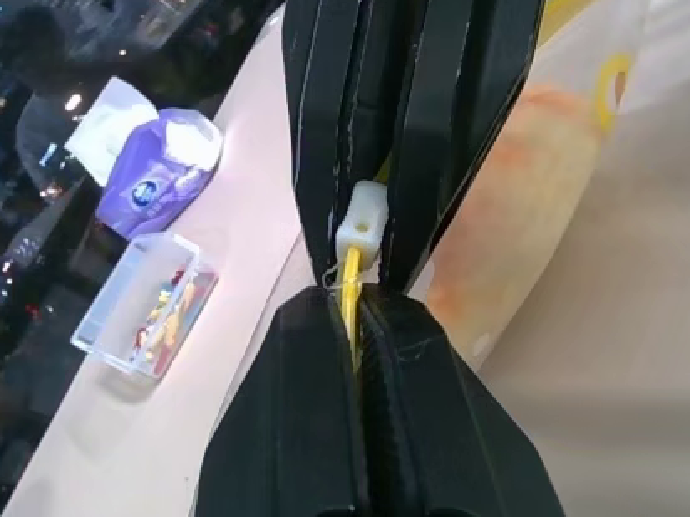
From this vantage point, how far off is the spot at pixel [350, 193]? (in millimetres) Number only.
96

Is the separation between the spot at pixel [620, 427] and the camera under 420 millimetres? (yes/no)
Yes.

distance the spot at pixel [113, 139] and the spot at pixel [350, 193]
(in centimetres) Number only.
61.2

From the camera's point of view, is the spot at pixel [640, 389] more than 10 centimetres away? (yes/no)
Yes.

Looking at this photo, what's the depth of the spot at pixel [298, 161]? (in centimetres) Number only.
9.8

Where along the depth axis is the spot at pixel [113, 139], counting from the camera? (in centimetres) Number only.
65.0

